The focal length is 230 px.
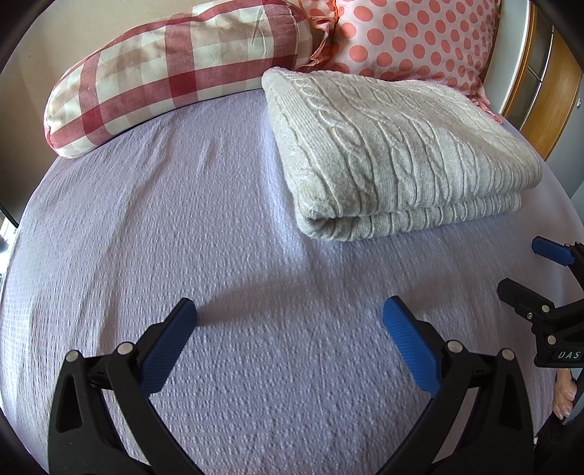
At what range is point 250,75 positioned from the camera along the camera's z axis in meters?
0.228

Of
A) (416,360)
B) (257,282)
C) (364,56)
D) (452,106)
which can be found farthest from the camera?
(364,56)

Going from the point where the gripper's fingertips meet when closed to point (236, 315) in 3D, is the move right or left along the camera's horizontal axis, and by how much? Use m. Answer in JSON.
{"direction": "left", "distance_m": 0.028}

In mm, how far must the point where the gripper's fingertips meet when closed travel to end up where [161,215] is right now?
106

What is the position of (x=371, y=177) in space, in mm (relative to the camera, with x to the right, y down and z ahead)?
(40, -31, 105)

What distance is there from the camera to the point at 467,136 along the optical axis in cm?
11.6

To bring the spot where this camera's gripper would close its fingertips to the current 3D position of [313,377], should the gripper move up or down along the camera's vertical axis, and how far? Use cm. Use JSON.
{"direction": "down", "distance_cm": 3.0}

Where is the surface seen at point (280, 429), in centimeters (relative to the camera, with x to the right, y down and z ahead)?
(-0.5, 8.8, 7.6)

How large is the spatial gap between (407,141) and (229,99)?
231 mm

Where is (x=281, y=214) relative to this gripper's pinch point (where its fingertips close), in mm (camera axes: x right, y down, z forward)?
(-6, -50, 8)

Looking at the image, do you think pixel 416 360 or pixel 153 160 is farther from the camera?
pixel 153 160

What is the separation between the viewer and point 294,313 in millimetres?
108

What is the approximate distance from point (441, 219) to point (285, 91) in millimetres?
144

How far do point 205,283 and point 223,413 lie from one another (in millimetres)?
70

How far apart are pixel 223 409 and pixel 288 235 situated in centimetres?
10.2

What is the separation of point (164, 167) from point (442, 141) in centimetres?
21.3

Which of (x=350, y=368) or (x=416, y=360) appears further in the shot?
(x=350, y=368)

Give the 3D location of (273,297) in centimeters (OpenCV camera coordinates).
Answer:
(-0.9, 3.0, 11.2)

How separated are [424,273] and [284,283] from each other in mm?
85

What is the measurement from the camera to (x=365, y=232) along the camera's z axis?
12.5 centimetres

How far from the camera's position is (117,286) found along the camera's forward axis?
0.114 meters

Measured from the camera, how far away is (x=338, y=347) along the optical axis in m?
0.098

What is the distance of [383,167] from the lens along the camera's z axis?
0.106m

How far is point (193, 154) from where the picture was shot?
6.86 inches

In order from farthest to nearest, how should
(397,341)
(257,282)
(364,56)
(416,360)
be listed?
(364,56), (257,282), (397,341), (416,360)

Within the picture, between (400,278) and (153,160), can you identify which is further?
(153,160)

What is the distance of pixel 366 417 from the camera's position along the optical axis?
7.8 centimetres
